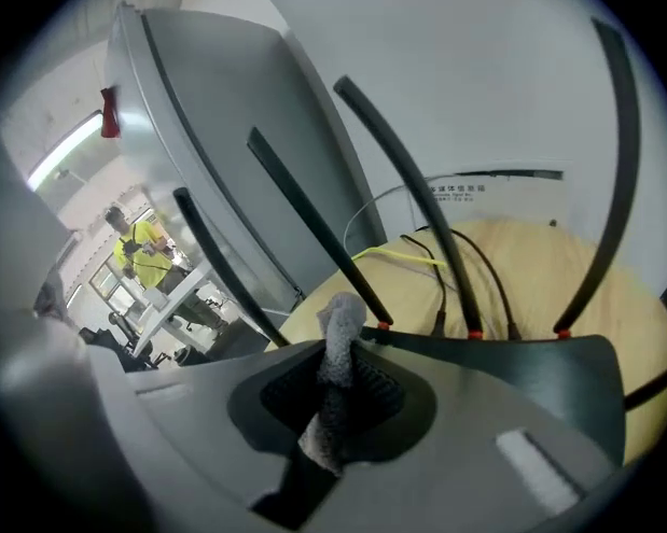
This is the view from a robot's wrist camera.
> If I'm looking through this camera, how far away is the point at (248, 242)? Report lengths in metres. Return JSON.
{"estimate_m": 0.255}
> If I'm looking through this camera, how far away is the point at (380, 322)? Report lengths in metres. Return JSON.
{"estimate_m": 0.150}
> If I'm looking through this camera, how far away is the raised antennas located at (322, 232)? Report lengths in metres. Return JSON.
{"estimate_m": 0.105}
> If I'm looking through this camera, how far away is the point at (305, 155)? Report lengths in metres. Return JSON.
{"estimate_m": 0.377}
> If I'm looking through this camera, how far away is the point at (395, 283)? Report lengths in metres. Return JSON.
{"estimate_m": 0.224}
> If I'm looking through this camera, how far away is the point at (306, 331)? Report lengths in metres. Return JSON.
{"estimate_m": 0.228}
